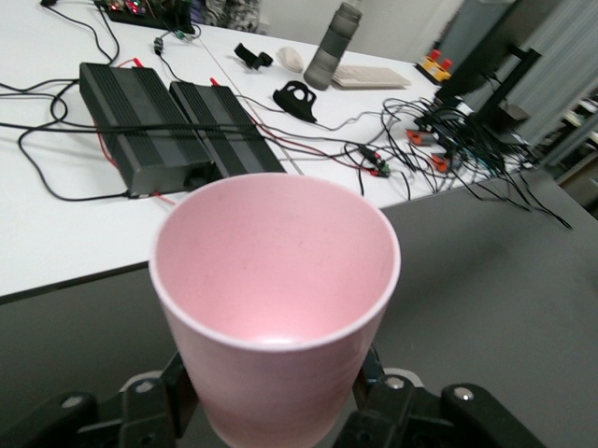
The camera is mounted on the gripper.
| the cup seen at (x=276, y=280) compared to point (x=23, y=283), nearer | the cup seen at (x=276, y=280) |
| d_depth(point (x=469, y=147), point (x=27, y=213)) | 73.3 centimeters |
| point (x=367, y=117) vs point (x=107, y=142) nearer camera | point (x=107, y=142) |
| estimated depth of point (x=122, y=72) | 58.7 centimeters |
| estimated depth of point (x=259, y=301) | 15.6 centimeters |
